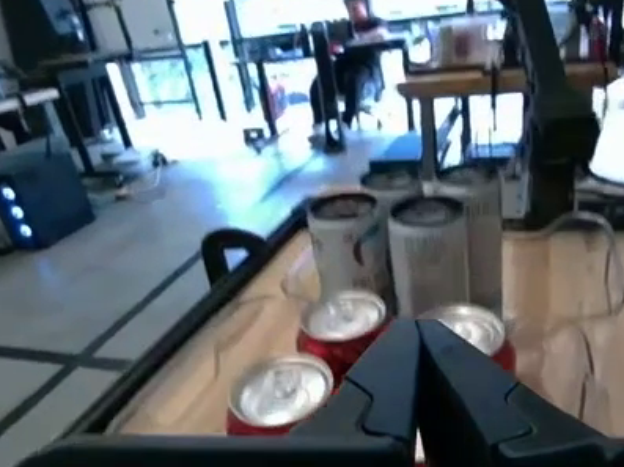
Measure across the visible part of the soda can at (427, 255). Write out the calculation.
True size ~ 5.7 cm
Endpoints: (391, 257), (466, 254)
Size in the image = sqrt((466 - 391)**2 + (257 - 254)**2) = 75 px
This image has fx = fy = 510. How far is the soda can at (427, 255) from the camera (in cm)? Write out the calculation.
Depth = focal length * true size / size in the image = 510 * 5.7 / 75 = 38.8 cm
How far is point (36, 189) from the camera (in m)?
3.113
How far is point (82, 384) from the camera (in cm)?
190.6
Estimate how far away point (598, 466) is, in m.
0.037
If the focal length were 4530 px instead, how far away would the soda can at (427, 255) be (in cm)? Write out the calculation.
Depth = focal length * true size / size in the image = 4530 * 5.7 / 75 = 344.3 cm
